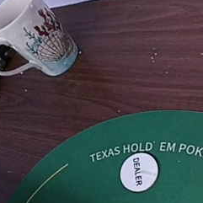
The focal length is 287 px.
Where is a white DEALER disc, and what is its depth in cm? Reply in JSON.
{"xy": [139, 172], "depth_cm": 33.3}
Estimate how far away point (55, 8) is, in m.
0.60
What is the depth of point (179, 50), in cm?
39.1
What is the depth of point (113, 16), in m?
0.49
